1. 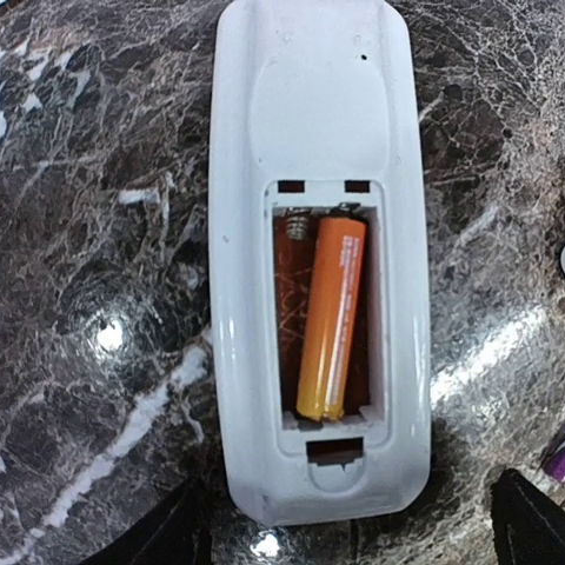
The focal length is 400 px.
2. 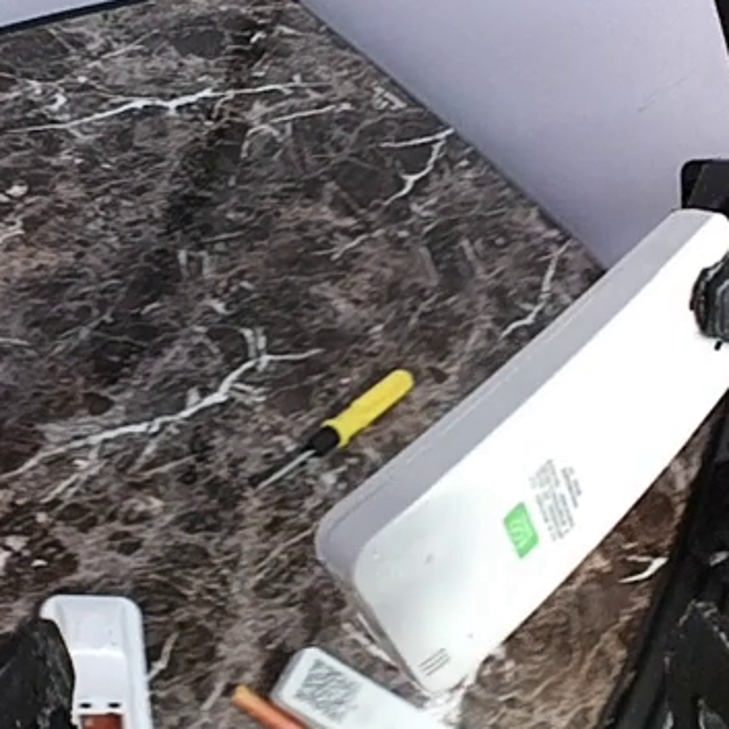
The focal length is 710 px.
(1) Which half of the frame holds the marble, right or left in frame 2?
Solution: Left.
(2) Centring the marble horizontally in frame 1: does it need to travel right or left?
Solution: Left.
